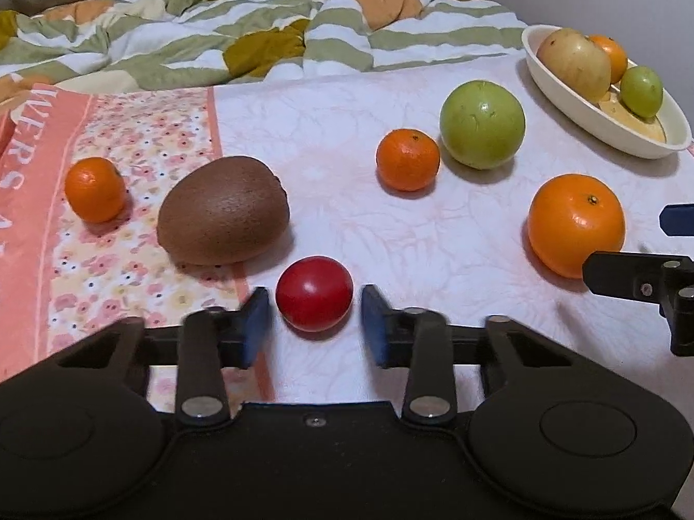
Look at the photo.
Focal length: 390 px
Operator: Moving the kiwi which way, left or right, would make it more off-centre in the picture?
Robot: Left.
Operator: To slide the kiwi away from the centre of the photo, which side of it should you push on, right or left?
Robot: Right.
